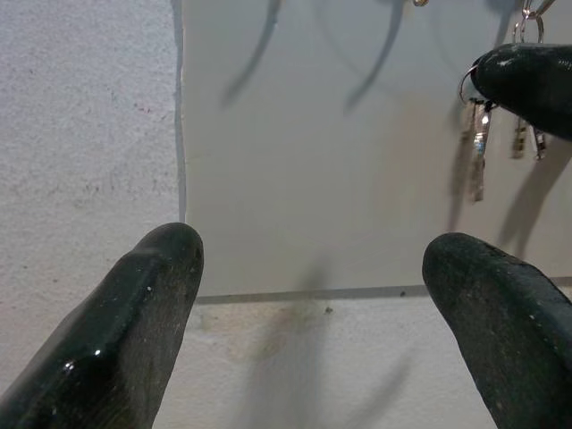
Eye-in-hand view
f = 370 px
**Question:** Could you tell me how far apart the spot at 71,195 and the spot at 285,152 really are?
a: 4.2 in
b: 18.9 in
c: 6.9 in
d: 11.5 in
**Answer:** a

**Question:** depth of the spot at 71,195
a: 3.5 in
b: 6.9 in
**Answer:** b

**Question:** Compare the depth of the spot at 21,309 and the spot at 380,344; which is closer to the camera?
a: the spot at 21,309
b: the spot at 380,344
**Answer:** a

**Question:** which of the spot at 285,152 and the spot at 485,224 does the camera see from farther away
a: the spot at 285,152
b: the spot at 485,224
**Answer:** b

